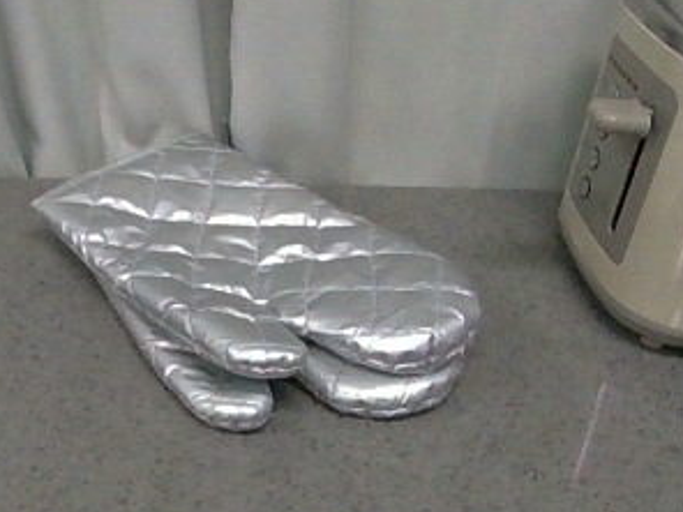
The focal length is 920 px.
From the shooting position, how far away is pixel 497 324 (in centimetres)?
58.2

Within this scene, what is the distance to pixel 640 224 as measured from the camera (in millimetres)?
535

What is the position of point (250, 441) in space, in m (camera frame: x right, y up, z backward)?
(-0.047, -0.095, -0.476)

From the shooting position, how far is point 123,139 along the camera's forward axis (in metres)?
0.65

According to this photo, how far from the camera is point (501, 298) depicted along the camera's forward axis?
1.977ft

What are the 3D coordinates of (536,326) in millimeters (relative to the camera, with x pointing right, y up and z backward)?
(116, -42, -584)

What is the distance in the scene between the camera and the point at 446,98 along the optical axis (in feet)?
2.19

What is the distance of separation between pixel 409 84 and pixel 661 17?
19.1cm

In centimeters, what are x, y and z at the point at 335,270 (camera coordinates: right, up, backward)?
(-0.4, -0.8, -54.0)

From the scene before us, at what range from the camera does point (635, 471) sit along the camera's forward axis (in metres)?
0.49

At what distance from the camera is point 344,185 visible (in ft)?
2.30

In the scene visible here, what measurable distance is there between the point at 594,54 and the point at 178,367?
36.3 centimetres

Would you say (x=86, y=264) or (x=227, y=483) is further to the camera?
(x=86, y=264)

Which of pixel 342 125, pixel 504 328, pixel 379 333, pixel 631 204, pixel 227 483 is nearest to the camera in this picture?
pixel 227 483

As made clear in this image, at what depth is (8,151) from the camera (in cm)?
64.6

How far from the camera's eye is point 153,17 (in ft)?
1.95

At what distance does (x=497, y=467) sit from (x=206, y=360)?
15.8cm

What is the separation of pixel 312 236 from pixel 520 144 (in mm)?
203

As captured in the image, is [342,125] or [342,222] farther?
[342,125]

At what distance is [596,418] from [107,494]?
0.26 m

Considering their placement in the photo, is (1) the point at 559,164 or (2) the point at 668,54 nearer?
(2) the point at 668,54

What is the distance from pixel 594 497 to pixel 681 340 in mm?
131

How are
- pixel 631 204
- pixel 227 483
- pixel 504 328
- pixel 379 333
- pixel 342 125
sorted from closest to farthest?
1. pixel 227 483
2. pixel 379 333
3. pixel 631 204
4. pixel 504 328
5. pixel 342 125
